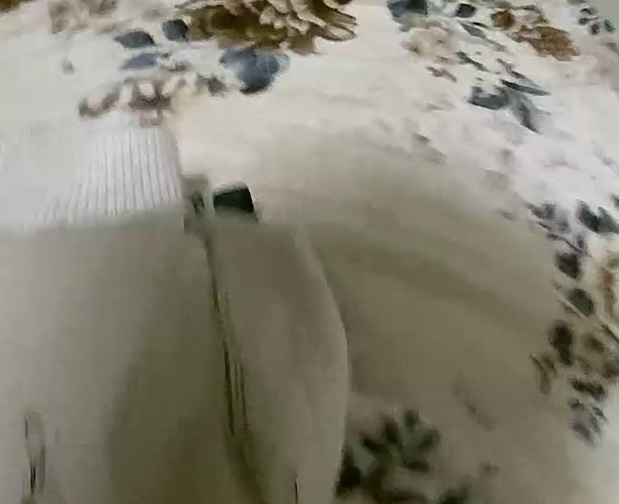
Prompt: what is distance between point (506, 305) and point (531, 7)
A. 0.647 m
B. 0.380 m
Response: B

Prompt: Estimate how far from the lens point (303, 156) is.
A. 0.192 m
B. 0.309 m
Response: B

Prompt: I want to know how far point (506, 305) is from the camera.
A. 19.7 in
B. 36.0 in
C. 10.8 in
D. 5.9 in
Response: C

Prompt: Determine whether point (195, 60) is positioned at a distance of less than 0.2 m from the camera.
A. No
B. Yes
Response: A

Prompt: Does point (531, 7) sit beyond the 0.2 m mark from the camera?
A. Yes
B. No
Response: A

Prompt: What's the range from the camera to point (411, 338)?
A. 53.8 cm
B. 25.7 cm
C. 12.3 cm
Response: B

